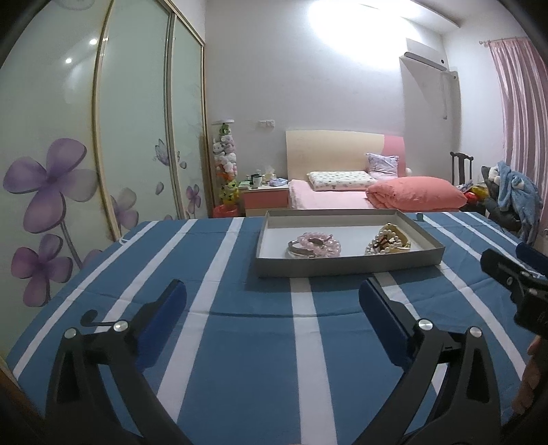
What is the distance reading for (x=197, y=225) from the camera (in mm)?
514

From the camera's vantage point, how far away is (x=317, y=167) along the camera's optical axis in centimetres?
223.1

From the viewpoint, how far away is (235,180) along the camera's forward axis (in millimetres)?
2243

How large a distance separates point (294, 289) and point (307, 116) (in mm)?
2242

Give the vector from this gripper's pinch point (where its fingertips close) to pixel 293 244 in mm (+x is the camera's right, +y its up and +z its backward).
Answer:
(34, -3, -248)

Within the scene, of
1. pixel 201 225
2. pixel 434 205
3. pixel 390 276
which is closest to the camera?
pixel 390 276

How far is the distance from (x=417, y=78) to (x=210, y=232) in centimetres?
314.4

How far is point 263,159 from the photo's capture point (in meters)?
2.27

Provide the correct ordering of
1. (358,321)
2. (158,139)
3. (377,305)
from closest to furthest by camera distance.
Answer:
(377,305) < (358,321) < (158,139)

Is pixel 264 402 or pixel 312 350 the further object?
pixel 312 350

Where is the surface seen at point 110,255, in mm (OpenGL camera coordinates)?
(-377, -74, -371)

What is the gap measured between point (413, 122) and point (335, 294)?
284.2 cm

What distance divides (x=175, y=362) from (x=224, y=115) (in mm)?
2391

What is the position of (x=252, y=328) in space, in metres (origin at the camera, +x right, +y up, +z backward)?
(-0.024, -0.119, -0.216)

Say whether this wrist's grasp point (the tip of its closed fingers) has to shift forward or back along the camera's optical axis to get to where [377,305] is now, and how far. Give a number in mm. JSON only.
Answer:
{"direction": "back", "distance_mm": 46}

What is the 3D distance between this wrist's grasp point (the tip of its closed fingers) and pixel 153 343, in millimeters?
84

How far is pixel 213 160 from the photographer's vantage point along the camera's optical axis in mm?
2182

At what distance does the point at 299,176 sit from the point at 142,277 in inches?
83.37

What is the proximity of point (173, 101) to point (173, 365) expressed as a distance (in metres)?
1.75

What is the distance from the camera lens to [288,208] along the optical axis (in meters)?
2.08

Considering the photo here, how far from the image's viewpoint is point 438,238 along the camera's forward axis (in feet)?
1.22

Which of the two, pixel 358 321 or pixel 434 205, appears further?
pixel 434 205

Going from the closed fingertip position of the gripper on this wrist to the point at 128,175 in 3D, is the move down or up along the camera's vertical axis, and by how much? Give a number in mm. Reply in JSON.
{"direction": "up", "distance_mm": 295}

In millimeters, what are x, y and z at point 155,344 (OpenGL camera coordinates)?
(-46, -47, -62)

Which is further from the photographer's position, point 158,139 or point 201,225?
point 158,139

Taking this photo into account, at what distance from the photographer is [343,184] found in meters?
1.86

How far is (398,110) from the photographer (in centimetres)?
200.4
